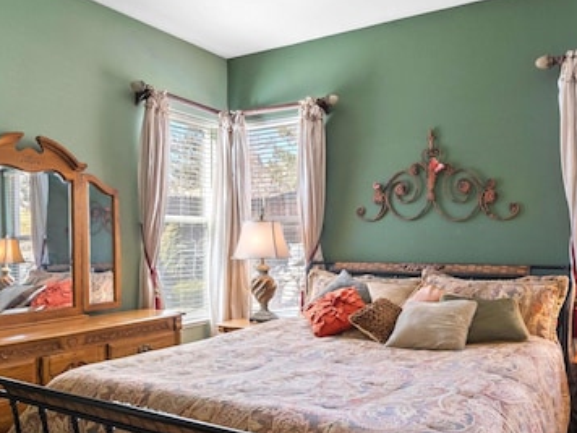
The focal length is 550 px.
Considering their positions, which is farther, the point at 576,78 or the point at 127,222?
the point at 127,222

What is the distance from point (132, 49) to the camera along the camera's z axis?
4.27m

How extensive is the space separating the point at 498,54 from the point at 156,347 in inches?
123

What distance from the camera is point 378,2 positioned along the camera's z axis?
13.1 feet

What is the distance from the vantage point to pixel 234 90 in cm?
517

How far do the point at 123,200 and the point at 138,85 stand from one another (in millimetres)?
868

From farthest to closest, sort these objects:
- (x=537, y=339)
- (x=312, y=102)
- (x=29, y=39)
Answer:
(x=312, y=102)
(x=29, y=39)
(x=537, y=339)

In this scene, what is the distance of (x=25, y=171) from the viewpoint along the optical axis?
3.46 meters

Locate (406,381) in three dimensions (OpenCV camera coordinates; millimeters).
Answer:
(481, 677, 2197)

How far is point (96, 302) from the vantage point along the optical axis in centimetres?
383

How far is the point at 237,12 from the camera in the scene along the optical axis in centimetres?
418

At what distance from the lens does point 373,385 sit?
7.06 ft

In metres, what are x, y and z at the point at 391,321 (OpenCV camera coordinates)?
(0.60, 0.61, 3.14)

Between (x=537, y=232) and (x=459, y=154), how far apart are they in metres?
0.78

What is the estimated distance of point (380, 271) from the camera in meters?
4.13

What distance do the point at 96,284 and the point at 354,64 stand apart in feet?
8.57

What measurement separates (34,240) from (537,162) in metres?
3.31

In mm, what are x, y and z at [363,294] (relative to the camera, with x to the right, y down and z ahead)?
(510, 527, 3655)

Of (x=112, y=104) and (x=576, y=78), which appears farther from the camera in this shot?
(x=112, y=104)

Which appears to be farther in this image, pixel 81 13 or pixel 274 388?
pixel 81 13

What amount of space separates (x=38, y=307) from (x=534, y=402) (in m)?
2.88

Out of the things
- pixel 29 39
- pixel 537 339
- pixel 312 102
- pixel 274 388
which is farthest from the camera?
pixel 312 102

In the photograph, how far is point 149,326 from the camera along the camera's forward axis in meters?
3.64
